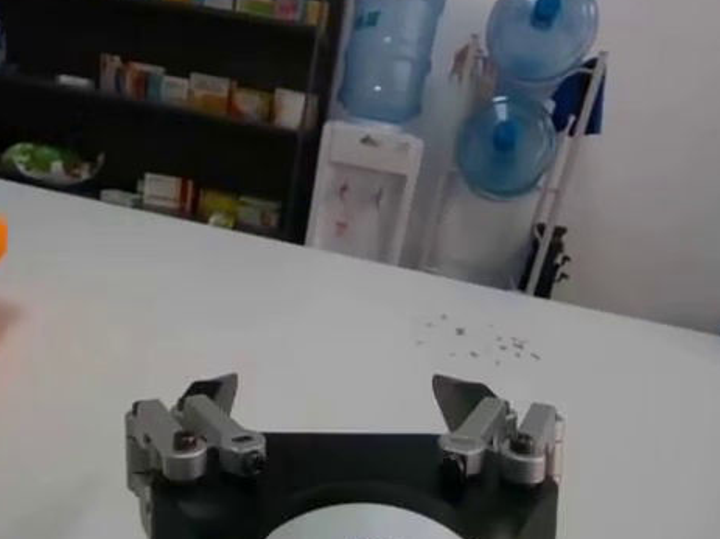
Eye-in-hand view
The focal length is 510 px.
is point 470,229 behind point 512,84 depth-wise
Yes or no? yes
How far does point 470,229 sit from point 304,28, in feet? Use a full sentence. The Euclidean distance from point 304,28 to point 470,229 measures 3 ft.
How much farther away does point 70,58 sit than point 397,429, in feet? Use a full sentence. The distance from the camera to point 70,58 exceeds that to point 397,429 by 5 ft.
